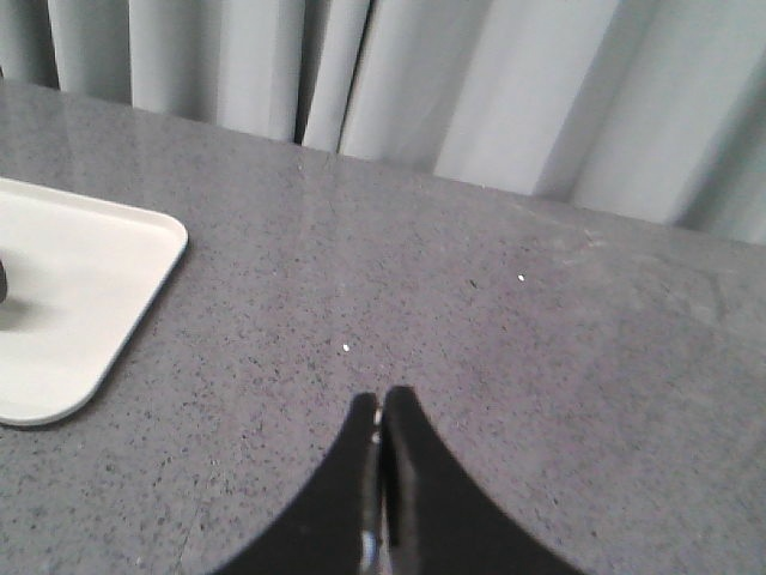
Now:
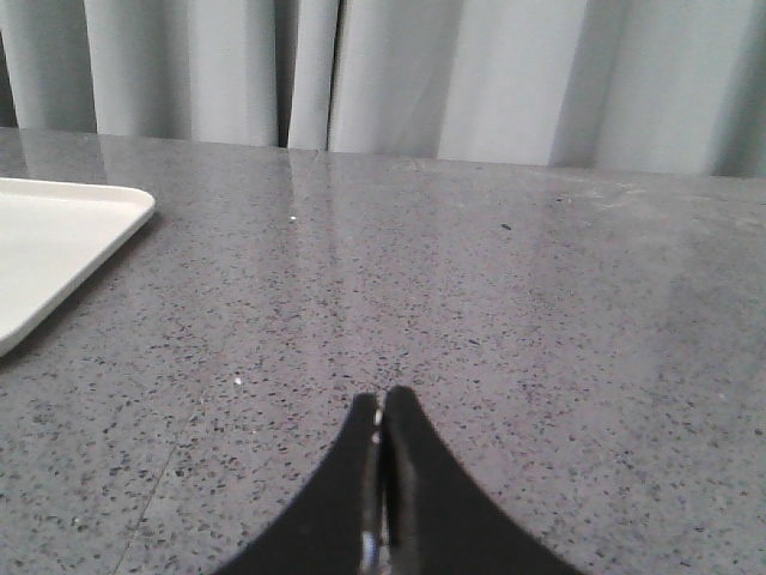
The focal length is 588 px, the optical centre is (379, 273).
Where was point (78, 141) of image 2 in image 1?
[116, 120]
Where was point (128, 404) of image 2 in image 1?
[168, 460]
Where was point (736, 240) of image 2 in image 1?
[658, 319]
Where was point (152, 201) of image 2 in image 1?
[185, 235]
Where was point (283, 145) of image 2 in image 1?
[299, 140]
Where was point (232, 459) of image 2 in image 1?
[236, 518]
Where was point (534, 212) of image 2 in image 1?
[501, 265]
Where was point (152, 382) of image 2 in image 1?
[184, 440]
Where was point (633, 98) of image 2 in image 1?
[621, 146]
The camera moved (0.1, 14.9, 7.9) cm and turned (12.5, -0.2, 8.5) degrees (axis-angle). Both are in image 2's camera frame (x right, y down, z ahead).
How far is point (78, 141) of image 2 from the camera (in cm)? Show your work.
In image 1: (116, 120)
Lens distortion: small
With the camera's turn undone = (116, 120) rotated by (-12.5, 0.2, -8.5) degrees = (115, 290)
Parallax in y = 290 - 141 = 149 px
Pixels from centre = 290 - 273 = 17 px
Depth = (focal length * move down - pixels from centre * move ahead) / parallax = (588 * 14.9 - 17 * 7.9) / 149 = (8761.2 - 134.3) / 149 = 8626.9 / 149 = 57.9 cm
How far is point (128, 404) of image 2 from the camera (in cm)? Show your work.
In image 1: (168, 460)
Lens distortion: small
With the camera's turn undone = (168, 460) rotated by (-12.5, 0.2, -8.5) degrees = (191, 647)
Parallax in y = 647 - 404 = 243 px
Pixels from centre = 647 - 273 = 374 px
Depth = (focal length * move down - pixels from centre * move ahead) / parallax = (588 * 14.9 - 374 * 7.9) / 243 = (8761.2 - 2954.6) / 243 = 5806.6 / 243 = 23.9 cm
